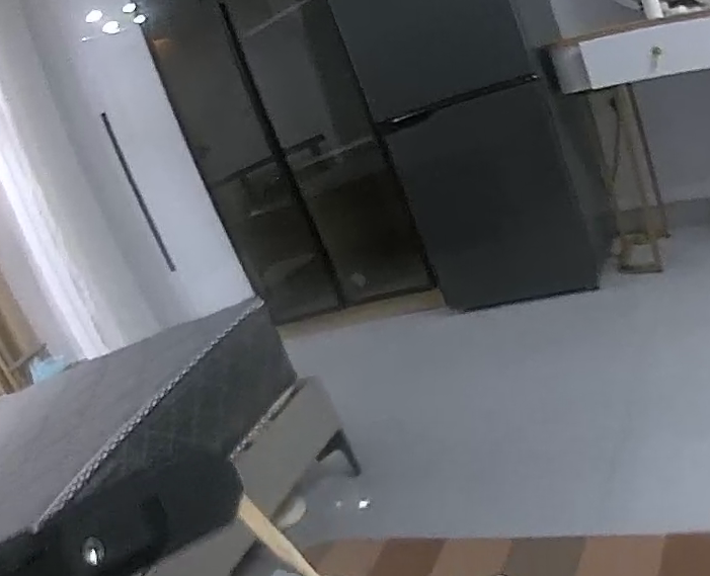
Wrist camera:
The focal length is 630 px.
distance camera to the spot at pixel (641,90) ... 187 centimeters.
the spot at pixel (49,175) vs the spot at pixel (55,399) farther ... The spot at pixel (49,175).
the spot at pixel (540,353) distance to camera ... 148 centimeters.
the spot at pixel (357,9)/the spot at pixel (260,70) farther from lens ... The spot at pixel (260,70).
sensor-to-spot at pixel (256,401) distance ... 116 centimeters.
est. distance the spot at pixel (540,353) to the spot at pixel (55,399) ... 124 centimeters.
